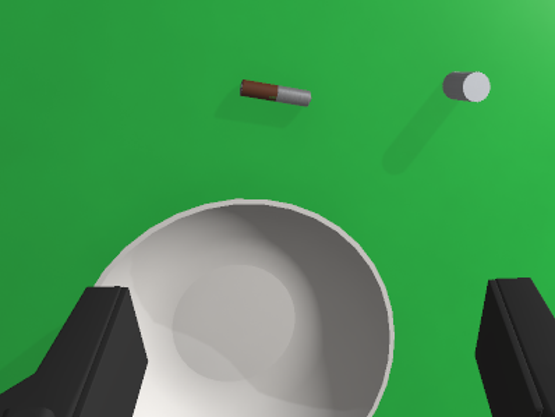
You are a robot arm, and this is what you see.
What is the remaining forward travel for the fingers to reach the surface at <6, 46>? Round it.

23 centimeters

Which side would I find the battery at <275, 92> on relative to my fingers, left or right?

left

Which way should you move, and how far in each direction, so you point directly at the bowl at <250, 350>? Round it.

4 centimeters to the left; 23 centimeters down

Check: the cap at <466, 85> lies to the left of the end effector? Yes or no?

no

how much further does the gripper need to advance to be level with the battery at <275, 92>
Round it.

24 centimeters

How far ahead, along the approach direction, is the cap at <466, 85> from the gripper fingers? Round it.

25 centimeters

